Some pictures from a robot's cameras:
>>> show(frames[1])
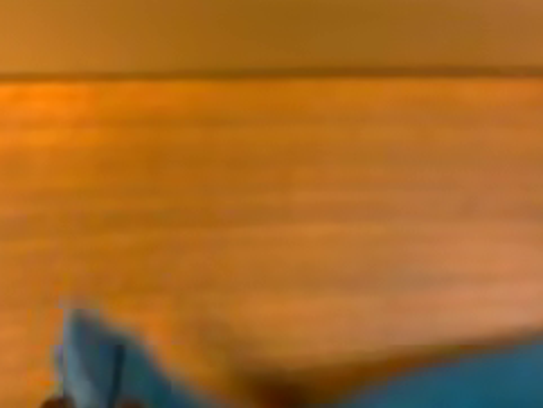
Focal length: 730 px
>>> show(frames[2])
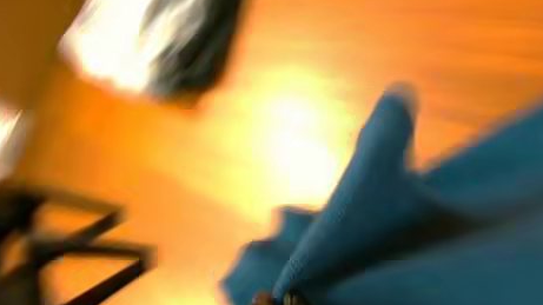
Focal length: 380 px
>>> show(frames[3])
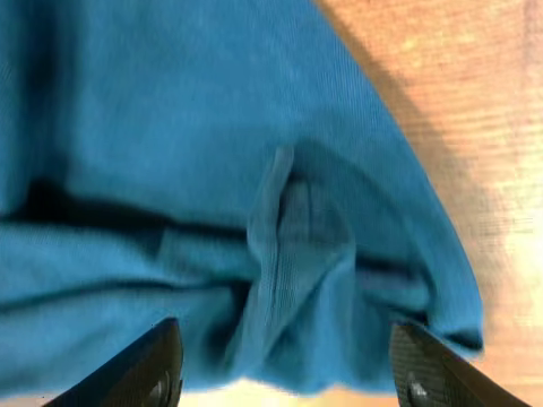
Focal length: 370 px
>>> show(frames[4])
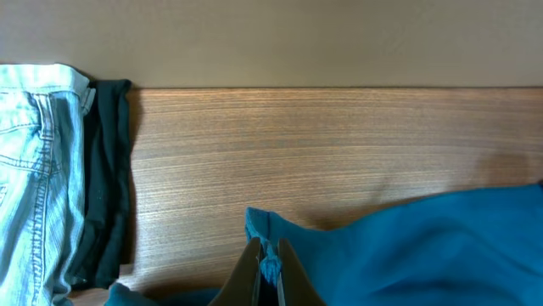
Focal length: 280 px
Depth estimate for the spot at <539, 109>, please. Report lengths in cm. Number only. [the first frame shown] 53.0
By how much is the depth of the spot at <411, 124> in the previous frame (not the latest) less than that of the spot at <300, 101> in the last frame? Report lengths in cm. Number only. 28.1
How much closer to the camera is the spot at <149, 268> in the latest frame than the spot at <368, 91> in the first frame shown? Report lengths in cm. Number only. 14.8
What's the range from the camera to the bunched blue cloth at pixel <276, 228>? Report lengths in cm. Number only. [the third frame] 16.6
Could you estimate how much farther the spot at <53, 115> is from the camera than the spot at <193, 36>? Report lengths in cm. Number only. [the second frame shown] 23.1
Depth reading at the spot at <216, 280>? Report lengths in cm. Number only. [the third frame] 19.0
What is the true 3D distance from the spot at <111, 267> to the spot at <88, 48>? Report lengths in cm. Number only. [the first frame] 12.2
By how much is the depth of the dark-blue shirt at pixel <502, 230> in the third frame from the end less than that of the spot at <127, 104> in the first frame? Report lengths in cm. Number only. 15.1
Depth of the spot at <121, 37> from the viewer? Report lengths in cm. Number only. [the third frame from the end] 54.1
